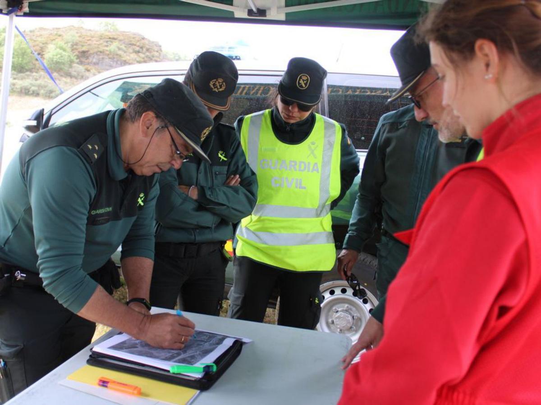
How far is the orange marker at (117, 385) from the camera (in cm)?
125.1
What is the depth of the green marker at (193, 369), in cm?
131.4
